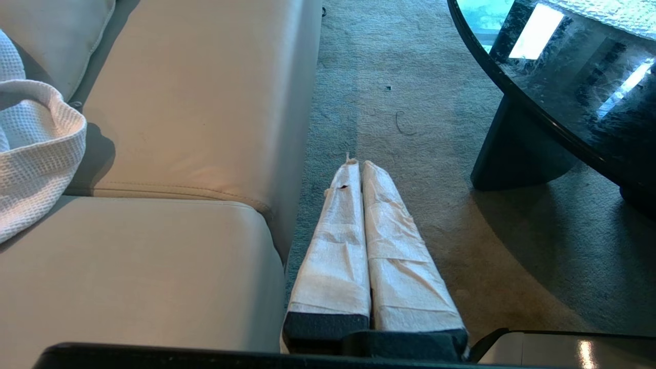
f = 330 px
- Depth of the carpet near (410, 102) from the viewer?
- ~39.7 inches
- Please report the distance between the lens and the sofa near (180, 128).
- ~15.0 inches
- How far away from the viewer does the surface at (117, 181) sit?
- ~14.1 inches
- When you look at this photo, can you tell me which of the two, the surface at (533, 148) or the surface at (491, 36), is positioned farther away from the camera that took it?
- the surface at (533, 148)
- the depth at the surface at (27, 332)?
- ~10.4 inches
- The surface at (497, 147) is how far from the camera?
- ~26.4 inches
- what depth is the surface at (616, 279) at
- ~28.7 inches
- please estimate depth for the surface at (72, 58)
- ~15.1 inches
